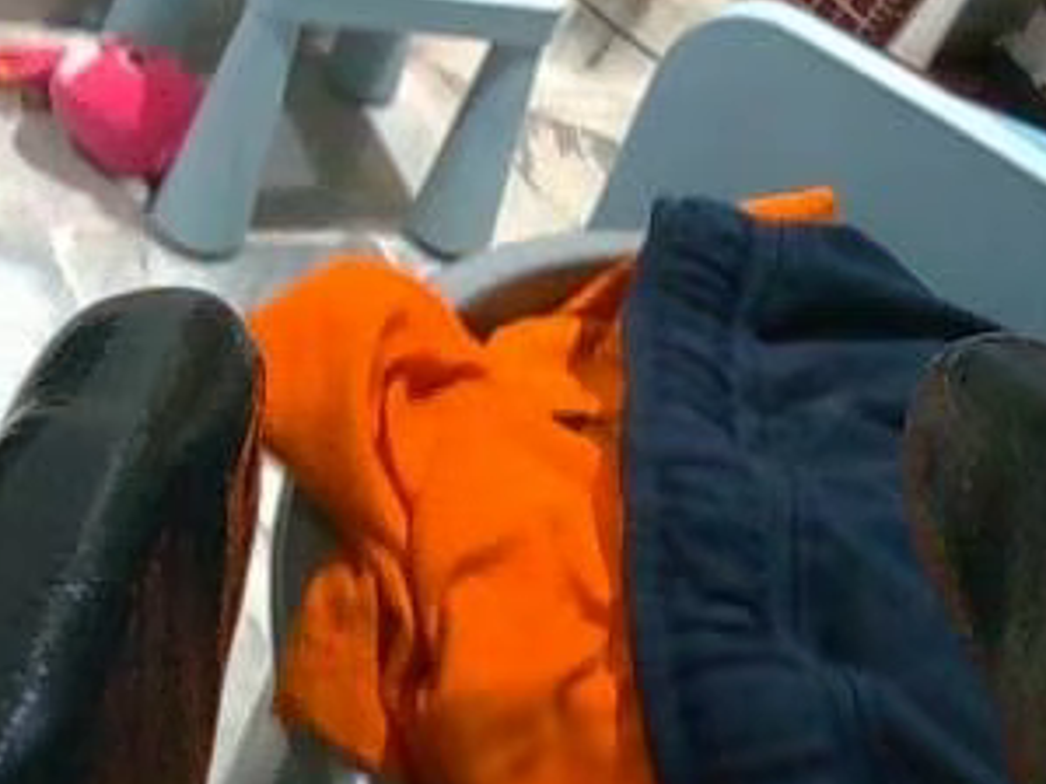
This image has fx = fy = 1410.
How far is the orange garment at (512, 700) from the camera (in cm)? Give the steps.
True size ≈ 7.0 cm
Endpoints: (302, 727), (631, 685)
Size in pixels = √((631 - 302)² + (727 - 685)²) = 332 px
Distance = focal length × true size / size in pixels = 1410 × 7.0 / 332 = 29.7 cm
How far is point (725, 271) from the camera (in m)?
0.44
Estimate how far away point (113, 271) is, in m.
1.21
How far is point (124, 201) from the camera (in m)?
1.27
